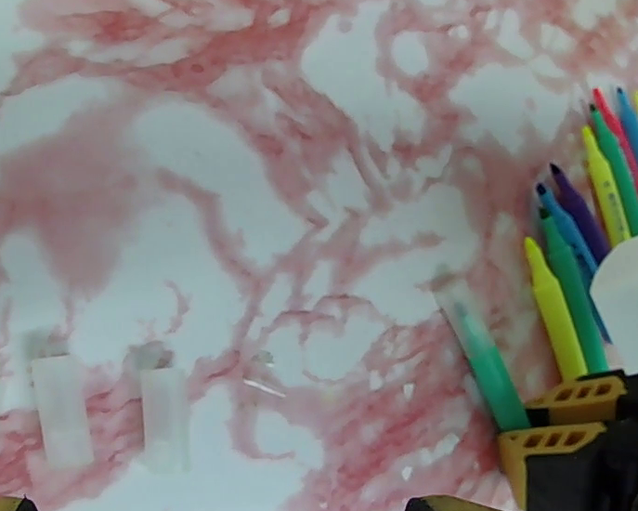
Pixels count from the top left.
**Who's farther from the camera here, pixel x=204, y=59 or pixel x=169, y=435?**
pixel x=204, y=59

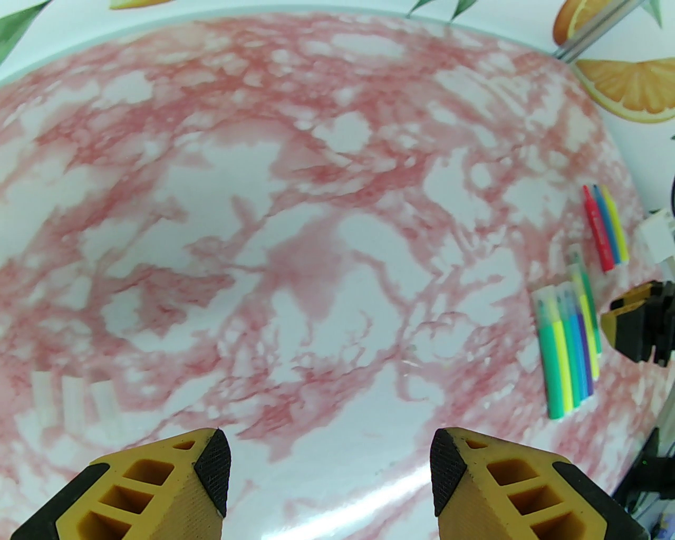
**Who's farther from the camera here, pixel x=297, y=41 or pixel x=384, y=430?**
pixel x=297, y=41

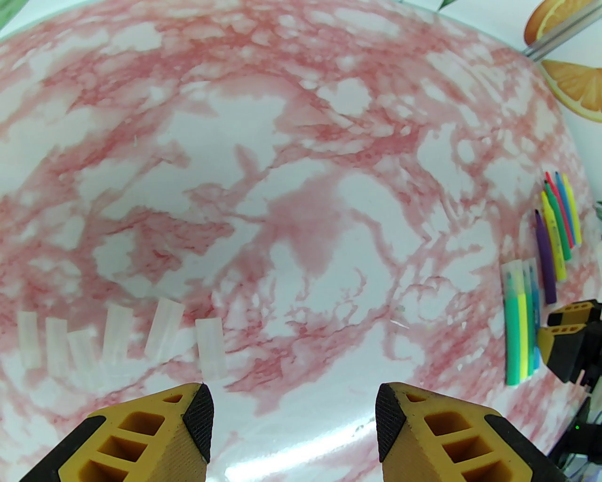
**Who's farther from the camera here, pixel x=255, y=129 or pixel x=256, y=381?**
pixel x=255, y=129

